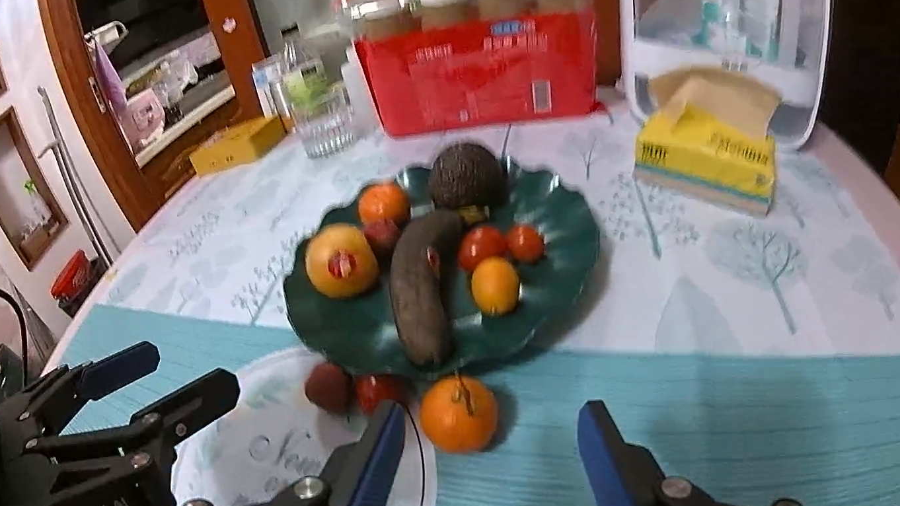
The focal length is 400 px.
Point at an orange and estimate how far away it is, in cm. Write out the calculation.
Location: (456, 413)
Endpoints: (419, 414), (499, 414)
Span in pixels = 499 - 419 = 80 px
Real span: about 4.0 cm
Distance = focal length * real span / span in pixels = 400 * 4.0 / 80 = 20.0 cm
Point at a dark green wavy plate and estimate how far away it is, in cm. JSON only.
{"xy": [556, 246], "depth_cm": 29.1}
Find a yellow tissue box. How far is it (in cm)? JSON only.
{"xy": [708, 157], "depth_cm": 30.0}
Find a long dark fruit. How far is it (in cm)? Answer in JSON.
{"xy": [423, 292], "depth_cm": 24.1}
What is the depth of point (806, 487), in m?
0.154
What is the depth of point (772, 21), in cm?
29.9
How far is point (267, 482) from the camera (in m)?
0.203
